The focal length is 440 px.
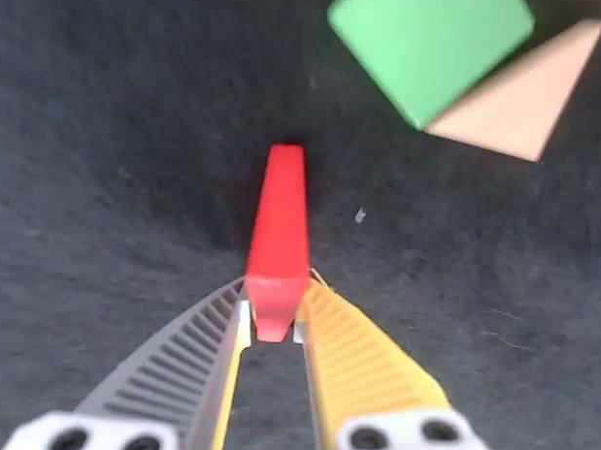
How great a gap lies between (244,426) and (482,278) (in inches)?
3.84

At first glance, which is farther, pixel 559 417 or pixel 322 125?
pixel 559 417

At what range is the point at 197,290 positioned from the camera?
0.433 ft

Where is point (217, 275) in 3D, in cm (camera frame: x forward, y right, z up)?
(13.1, -2.5, -1.5)

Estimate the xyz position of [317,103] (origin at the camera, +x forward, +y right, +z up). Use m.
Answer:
(0.113, 0.004, 0.031)

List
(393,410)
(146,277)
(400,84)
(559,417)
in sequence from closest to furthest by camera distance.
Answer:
(393,410) → (400,84) → (146,277) → (559,417)

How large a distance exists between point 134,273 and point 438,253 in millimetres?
92

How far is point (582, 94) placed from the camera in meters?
0.123

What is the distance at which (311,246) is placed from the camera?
13.1cm

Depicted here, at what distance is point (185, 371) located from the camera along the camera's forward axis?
3.48 inches

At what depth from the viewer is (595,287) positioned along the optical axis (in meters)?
0.156

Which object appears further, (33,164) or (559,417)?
(559,417)

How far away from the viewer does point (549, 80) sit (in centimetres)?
11.3

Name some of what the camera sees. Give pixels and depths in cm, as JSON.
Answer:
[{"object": "green square", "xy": [430, 43], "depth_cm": 10.1}, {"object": "tan triangle", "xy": [514, 95], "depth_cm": 11.3}]

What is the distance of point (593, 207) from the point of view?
140 mm

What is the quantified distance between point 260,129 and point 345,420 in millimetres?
71

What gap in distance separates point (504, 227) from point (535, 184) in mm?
15

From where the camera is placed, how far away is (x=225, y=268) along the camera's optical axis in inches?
5.11
